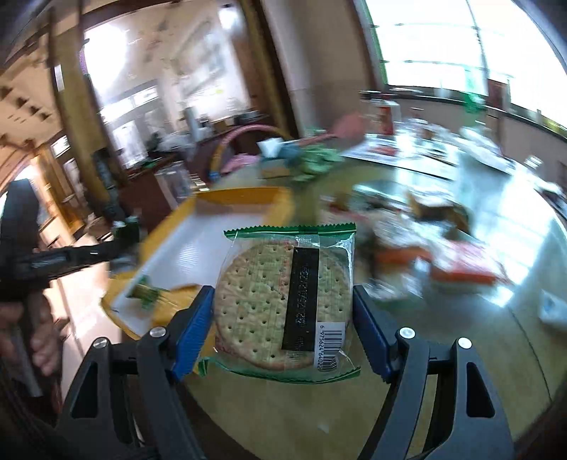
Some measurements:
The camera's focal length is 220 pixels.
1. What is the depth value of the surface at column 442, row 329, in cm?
Depth: 18.0 centimetres.
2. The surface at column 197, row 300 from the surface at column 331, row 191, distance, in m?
Looks like 0.388 metres.
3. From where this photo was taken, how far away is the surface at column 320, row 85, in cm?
It's roughly 159.5 centimetres from the lens.
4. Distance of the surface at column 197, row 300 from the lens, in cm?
9.7 centimetres, roughly.
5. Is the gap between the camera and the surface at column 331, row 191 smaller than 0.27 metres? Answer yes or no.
No.
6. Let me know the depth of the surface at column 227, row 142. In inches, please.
Maybe 54.2 inches.
